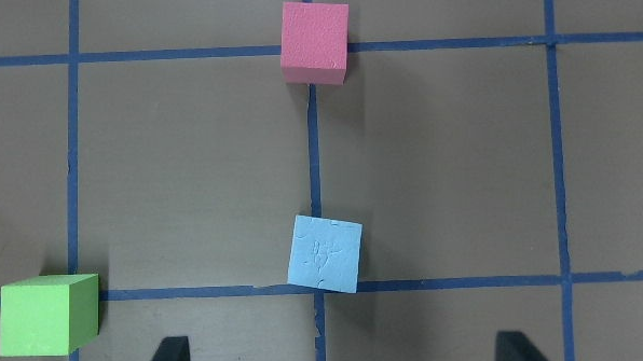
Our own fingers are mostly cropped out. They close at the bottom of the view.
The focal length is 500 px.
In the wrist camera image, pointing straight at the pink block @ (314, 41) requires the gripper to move up.
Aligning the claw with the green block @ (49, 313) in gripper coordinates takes 9.0 inches to the left and 3.9 inches down.
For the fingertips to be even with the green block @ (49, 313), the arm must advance 10.1 inches.
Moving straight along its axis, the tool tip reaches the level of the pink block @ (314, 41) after 11.9 inches.
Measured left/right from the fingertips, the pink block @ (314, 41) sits 0.1 inches to the left.
